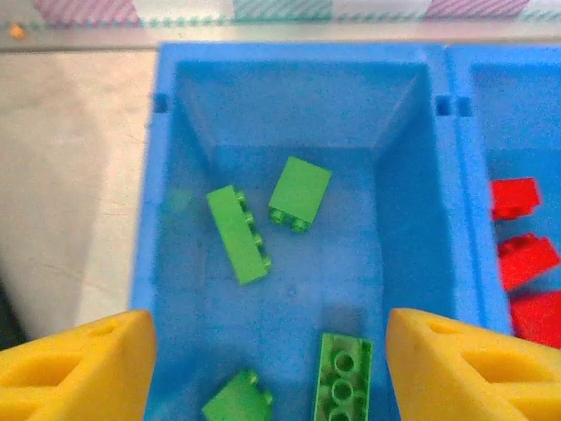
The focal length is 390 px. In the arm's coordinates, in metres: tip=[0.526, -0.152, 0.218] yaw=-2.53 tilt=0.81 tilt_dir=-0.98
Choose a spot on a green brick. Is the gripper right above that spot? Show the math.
Green brick: at (346, 355)
Where the gripper would land: (263, 327)
Error right in the image ≈ 0.052 m
Error up in the image ≈ -0.017 m
Image right, in the arm's axes = (cos(yaw), sin(yaw)) = (cos(-2.53), sin(-2.53)) = (-0.819, -0.574)
Image up, in the arm's axes = (-sin(yaw), cos(yaw)) = (0.574, -0.819)
Move = error right × image right + error up × image up = 0.052 × (-0.819, -0.574) + (-0.017) × (0.574, -0.819) = (-0.052, -0.016) m
Goal = tip + move = (0.526, -0.152) + (-0.052, -0.016) = (0.474, -0.168) m
Distance to move = √((-0.052)² + (-0.016)²) = 0.054 m
Lined up (within 0.02 m)? 0.054 ≥ 0.02, so no
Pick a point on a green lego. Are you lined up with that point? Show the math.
Green lego: at (302, 185)
Where the gripper would land: (263, 327)
Error right in the image ≈ 0.027 m
Error up in the image ≈ 0.090 m
Image right, in the arm's axes = (cos(yaw), sin(yaw)) = (cos(-2.53), sin(-2.53)) = (-0.819, -0.574)
Image up, in the arm's axes = (-sin(yaw), cos(yaw)) = (0.574, -0.819)
Move = error right × image right + error up × image up = 0.027 × (-0.819, -0.574) + 0.090 × (0.574, -0.819) = (0.030, -0.089) m
Goal = tip + move = (0.526, -0.152) + (0.030, -0.089) = (0.556, -0.241) m
Distance to move = √(0.030² + (-0.089)²) = 0.094 m
Lined up (within 0.02 m)? 0.094 ≥ 0.02, so no
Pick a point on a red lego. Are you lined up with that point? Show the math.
Red lego: at (515, 196)
Where the gripper would land: (263, 327)
Error right in the image ≈ 0.168 m
Error up in the image ≈ 0.081 m
Image right, in the arm's axes = (cos(yaw), sin(yaw)) = (cos(-2.53), sin(-2.53)) = (-0.819, -0.574)
Image up, in the arm's axes = (-sin(yaw), cos(yaw)) = (0.574, -0.819)
Move = error right × image right + error up × image up = 0.168 × (-0.819, -0.574) + 0.081 × (0.574, -0.819) = (-0.091, -0.163) m
Goal = tip + move = (0.526, -0.152) + (-0.091, -0.163) = (0.435, -0.315) m
Distance to move = √((-0.091)² + (-0.163)²) = 0.187 m
Lined up (within 0.02 m)? 0.187 ≥ 0.02, so no
